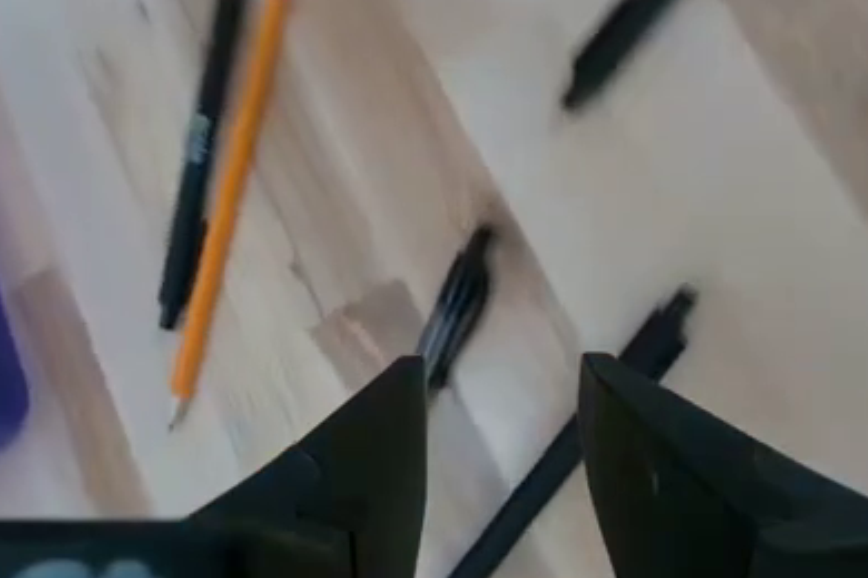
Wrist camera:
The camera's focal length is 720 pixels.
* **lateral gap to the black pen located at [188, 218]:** Left: 0.11 m.
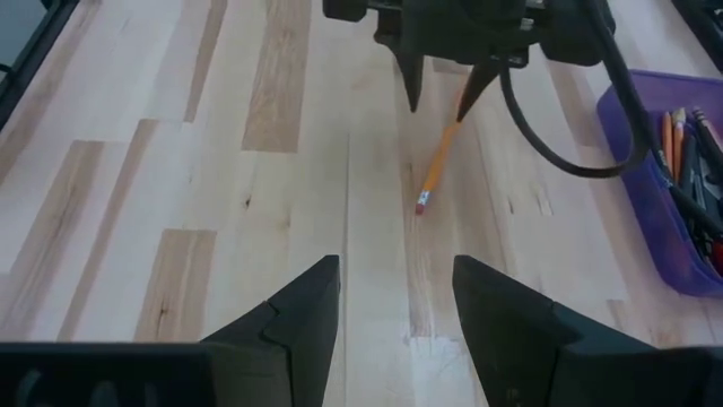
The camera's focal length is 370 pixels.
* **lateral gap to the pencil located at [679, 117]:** Right: 0.31 m.
